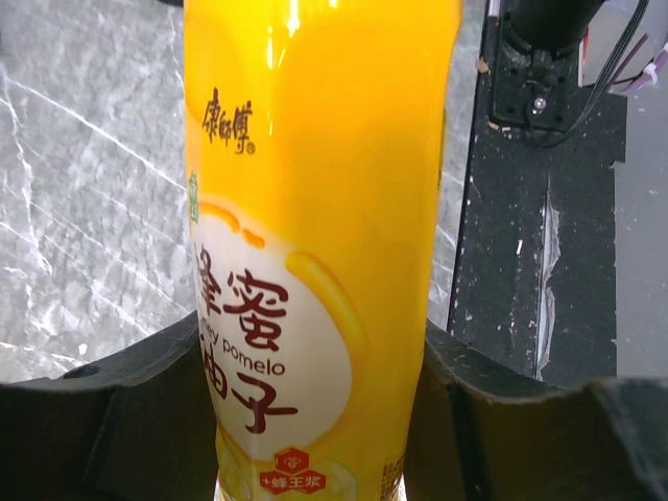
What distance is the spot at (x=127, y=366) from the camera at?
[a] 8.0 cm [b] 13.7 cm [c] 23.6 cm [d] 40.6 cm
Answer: [a]
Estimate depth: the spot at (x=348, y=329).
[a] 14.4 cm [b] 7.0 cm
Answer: [b]
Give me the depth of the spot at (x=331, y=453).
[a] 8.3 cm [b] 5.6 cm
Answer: [a]
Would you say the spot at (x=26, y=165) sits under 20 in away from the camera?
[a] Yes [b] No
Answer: [a]
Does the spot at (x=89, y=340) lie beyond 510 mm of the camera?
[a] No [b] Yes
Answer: [a]
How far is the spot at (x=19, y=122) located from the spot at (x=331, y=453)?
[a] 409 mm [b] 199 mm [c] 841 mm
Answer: [a]
